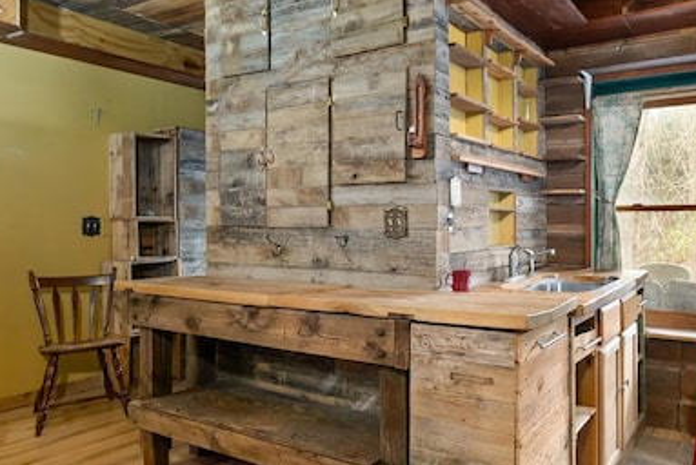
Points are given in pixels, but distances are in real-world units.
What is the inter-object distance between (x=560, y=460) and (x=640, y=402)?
1.43 metres

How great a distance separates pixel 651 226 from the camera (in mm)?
3175

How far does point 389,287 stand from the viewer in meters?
2.34

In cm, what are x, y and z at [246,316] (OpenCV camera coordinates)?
(-40, 35, 225)

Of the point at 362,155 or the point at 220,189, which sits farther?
the point at 220,189

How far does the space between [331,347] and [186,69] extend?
11.4ft

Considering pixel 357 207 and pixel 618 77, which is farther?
pixel 618 77

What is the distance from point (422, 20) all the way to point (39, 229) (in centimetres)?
304

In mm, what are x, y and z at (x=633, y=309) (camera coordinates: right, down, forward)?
(1479, 400, 2606)

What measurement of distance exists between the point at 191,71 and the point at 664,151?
145 inches

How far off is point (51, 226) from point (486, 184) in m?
3.02

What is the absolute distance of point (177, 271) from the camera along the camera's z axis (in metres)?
4.30

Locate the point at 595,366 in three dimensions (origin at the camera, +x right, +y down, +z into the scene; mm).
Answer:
(1038, 561, 2121)

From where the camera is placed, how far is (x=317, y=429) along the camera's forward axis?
86.9 inches

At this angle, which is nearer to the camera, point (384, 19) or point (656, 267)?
point (384, 19)

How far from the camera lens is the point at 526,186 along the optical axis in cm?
322

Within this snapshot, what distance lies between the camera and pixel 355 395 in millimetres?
2467

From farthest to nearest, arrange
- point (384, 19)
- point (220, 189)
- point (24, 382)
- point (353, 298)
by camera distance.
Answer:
1. point (24, 382)
2. point (220, 189)
3. point (384, 19)
4. point (353, 298)

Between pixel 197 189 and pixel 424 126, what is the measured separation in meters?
2.57

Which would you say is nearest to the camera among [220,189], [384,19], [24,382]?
[384,19]

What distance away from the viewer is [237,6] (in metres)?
3.02

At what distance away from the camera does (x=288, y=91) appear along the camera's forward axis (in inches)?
109

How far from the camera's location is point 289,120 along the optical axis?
2.76 metres
